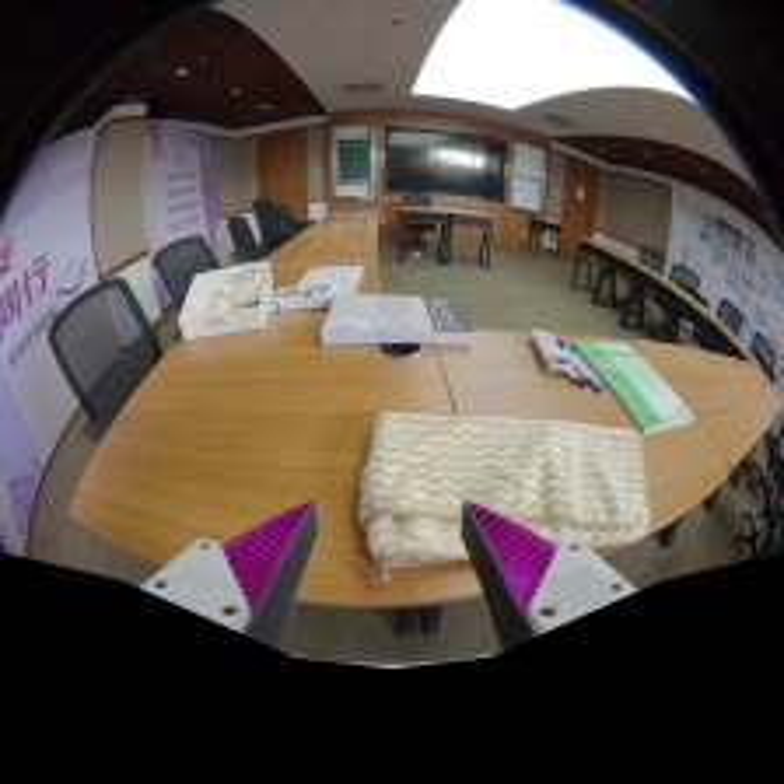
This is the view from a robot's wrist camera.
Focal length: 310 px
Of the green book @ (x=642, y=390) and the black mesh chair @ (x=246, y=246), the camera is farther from the black mesh chair.
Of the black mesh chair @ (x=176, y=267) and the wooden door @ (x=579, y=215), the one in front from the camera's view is the black mesh chair.
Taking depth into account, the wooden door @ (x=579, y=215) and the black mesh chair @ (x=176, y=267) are 7215 mm apart.
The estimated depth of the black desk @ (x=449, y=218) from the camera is 3503 mm.
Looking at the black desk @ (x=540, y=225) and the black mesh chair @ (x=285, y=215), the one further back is the black desk.
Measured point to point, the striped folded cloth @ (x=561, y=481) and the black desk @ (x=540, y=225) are 6430 mm apart.
